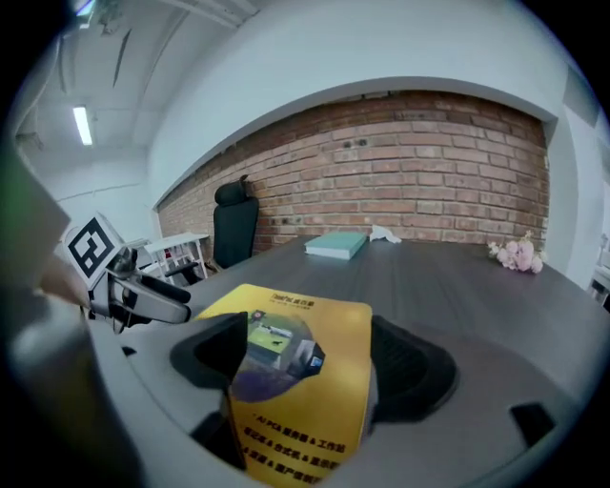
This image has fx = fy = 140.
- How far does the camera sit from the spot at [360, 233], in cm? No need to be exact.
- 60 cm
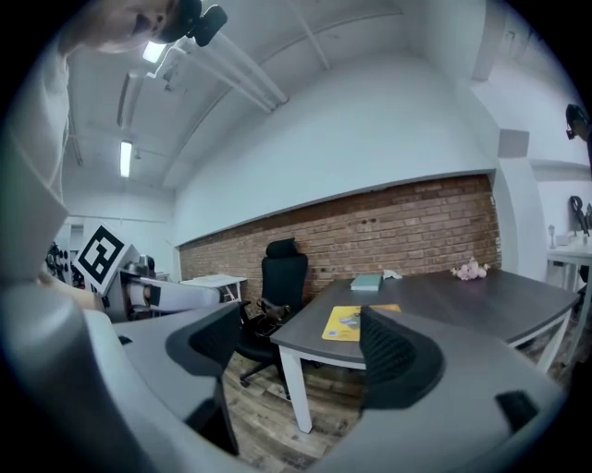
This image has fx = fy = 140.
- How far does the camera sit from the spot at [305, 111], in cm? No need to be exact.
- 117 cm
